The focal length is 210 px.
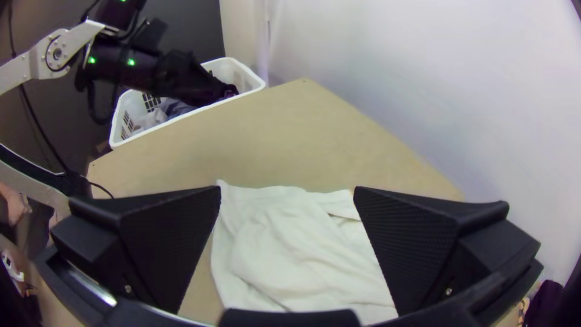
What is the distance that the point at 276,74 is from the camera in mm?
996

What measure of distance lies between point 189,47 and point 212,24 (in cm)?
22.8

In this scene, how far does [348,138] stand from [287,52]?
1.812ft

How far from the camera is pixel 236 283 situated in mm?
237

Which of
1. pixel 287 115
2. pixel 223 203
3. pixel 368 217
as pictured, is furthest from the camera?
pixel 287 115

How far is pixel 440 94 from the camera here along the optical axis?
0.394 metres

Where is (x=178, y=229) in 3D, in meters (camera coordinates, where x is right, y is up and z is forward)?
(-0.041, -0.033, 0.063)

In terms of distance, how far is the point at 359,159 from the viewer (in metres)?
0.416

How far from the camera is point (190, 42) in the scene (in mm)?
1218

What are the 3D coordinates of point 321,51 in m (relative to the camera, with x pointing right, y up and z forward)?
(0.107, 0.306, 0.677)

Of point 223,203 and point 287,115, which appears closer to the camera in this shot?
point 223,203

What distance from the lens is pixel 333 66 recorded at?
2.187ft

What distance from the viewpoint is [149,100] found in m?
0.765

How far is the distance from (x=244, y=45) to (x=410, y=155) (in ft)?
3.422

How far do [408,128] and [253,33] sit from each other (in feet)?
2.783

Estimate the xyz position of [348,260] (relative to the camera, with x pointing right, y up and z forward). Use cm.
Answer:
(8.5, -18.0, 26.3)

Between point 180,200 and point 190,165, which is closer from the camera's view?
point 180,200

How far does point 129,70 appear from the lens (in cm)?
19.5

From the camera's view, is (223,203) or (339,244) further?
(223,203)

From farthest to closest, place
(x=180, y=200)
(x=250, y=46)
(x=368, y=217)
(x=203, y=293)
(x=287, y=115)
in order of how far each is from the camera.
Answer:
(x=250, y=46) → (x=287, y=115) → (x=203, y=293) → (x=368, y=217) → (x=180, y=200)

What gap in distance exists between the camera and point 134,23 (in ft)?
0.618

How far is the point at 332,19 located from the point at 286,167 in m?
0.484

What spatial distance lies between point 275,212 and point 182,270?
10.83 inches
